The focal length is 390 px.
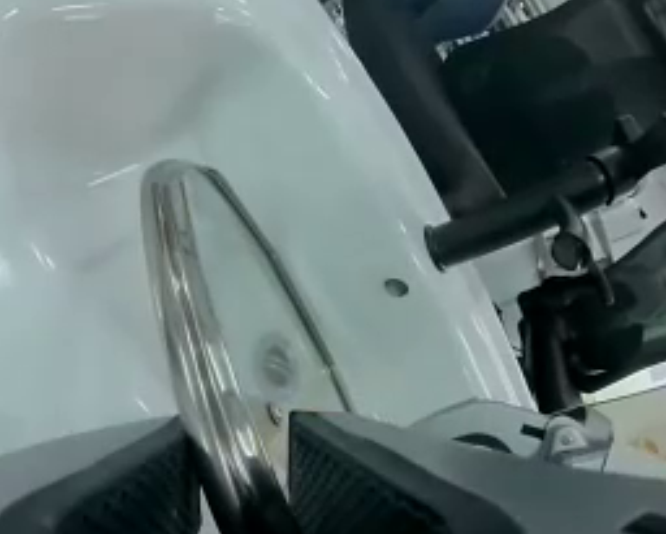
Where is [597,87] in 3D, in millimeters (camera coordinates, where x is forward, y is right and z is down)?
(824, 646, -398)

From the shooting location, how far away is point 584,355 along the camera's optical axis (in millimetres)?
1431

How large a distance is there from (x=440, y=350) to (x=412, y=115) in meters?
0.38

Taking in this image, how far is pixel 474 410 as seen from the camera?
0.24m

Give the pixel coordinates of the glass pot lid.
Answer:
(196, 313)

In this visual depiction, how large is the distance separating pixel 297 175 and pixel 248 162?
4.2 centimetres

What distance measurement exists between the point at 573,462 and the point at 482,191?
1.731ft

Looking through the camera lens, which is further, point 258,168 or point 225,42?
point 258,168

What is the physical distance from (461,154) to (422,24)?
49.0 centimetres

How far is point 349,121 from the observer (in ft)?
1.02

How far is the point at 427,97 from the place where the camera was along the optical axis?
0.60m

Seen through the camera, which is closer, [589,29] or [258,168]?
[258,168]

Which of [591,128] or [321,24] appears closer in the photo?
[321,24]

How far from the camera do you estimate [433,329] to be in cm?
34.8

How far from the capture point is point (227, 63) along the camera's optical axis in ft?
0.83

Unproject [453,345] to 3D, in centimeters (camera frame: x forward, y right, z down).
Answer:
(34.9, 10.7, 6.9)

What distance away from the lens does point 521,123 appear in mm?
897

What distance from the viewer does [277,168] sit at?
12.13 inches
